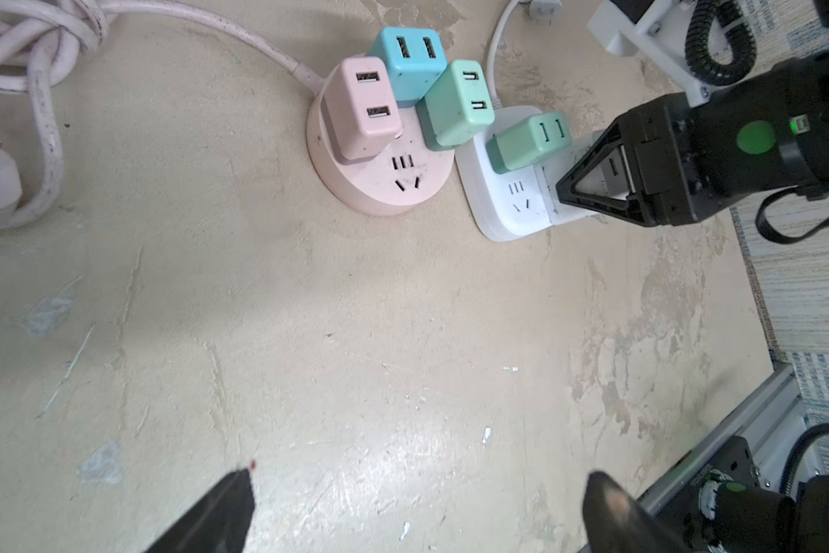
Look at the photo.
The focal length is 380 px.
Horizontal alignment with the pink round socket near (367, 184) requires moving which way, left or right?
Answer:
I'm going with left.
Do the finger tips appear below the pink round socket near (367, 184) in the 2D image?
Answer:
Yes.
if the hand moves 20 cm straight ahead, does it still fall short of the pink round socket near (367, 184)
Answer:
no
